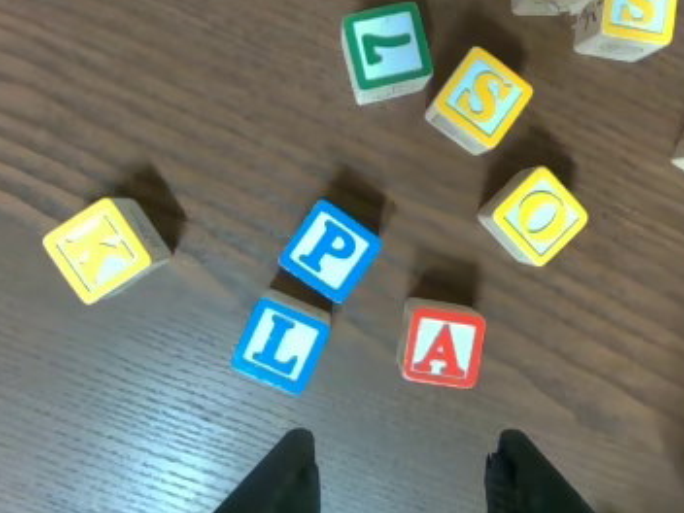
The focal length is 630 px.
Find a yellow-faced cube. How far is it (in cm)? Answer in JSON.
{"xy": [535, 216], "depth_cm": 25.0}
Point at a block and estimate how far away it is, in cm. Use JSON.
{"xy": [107, 249], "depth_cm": 23.5}
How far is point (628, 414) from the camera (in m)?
0.29
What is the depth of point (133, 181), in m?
0.26
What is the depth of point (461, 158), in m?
0.28
